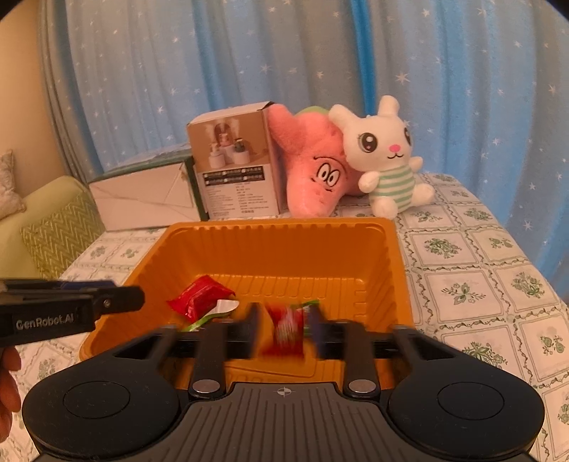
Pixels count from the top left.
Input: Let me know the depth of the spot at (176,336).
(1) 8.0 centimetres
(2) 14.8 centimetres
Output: (1) 8.0 centimetres
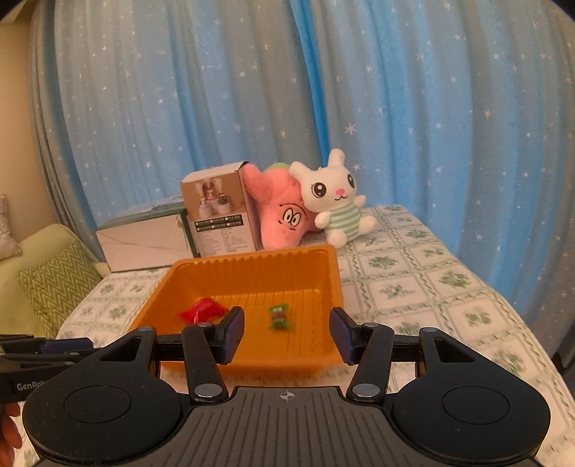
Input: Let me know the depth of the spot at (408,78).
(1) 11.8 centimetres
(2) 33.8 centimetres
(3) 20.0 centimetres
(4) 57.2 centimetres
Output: (4) 57.2 centimetres
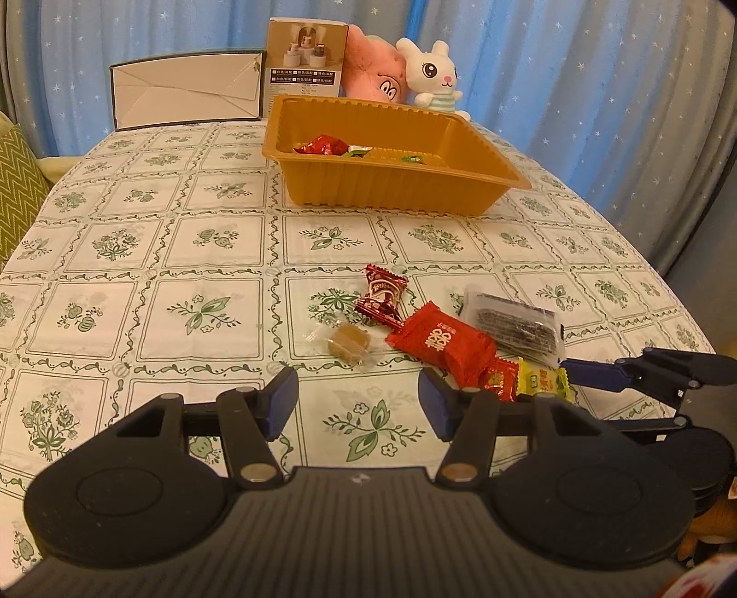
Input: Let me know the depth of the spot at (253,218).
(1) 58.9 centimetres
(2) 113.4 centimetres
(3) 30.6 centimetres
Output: (3) 30.6 centimetres
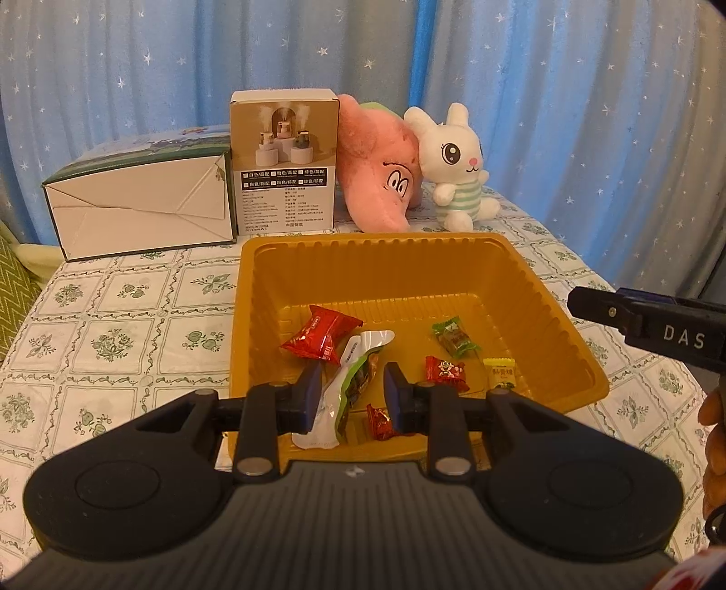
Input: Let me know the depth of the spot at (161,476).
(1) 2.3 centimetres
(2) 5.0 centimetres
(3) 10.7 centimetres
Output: (2) 5.0 centimetres
